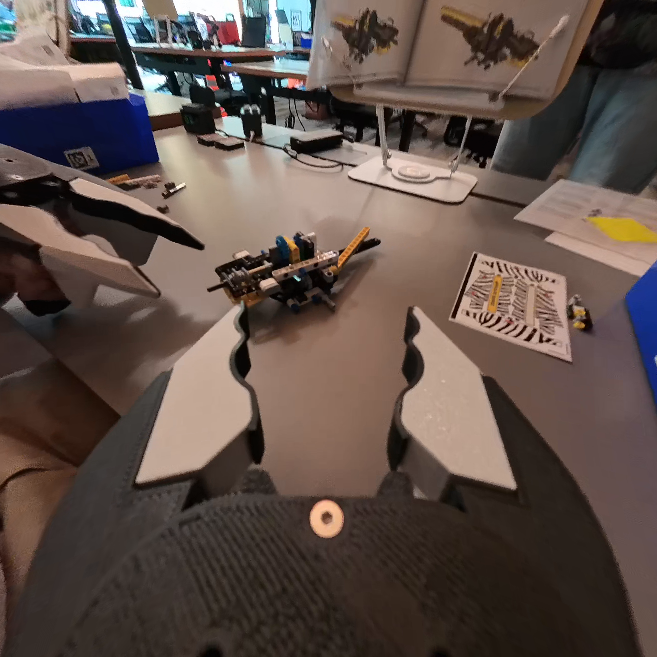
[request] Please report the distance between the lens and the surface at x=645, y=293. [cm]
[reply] 27.2 cm
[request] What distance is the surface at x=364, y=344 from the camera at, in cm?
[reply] 24.9 cm
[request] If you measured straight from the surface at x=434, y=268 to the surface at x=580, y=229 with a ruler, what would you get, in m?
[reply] 0.279 m
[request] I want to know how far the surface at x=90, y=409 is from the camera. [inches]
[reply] 8.9 in
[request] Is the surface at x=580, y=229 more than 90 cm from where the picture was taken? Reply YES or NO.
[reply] NO
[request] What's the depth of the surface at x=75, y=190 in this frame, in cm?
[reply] 20.7 cm
